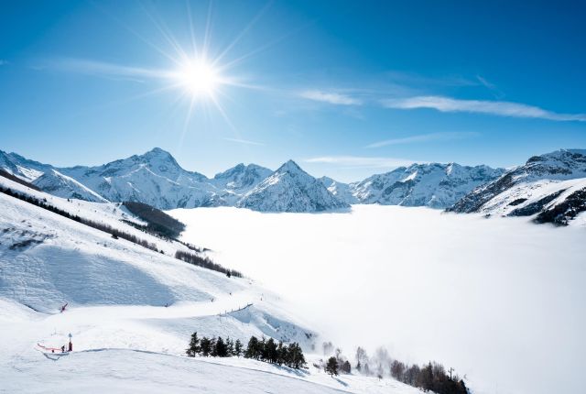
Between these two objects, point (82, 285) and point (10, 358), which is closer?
point (10, 358)

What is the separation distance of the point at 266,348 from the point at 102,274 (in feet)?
176

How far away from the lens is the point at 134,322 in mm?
56375

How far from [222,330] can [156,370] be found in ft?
202

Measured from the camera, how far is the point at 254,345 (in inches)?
1954

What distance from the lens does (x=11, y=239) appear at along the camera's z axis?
240ft

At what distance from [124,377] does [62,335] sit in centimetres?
2046

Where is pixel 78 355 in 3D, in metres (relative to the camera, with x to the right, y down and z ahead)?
(-14.73, 10.90, 20.53)

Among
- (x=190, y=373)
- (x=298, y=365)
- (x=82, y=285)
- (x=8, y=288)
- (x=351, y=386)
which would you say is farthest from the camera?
(x=82, y=285)

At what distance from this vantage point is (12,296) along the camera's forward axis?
5684 cm

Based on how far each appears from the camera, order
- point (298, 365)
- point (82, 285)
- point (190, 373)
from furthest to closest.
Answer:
point (82, 285), point (298, 365), point (190, 373)

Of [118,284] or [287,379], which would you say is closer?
[287,379]

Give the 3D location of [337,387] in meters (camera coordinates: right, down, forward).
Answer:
(3.95, 16.89, 26.59)

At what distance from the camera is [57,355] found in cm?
2033

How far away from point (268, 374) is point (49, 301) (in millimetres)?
61179

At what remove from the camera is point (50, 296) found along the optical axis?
204ft

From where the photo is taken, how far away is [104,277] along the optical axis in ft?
252

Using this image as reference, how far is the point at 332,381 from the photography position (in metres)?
33.9

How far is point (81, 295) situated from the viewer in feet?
220

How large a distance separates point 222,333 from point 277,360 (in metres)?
30.2

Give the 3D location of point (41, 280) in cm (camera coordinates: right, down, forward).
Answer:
(-5497, 1832, 6544)

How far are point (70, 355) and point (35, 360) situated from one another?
195cm

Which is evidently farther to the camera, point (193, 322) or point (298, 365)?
point (193, 322)
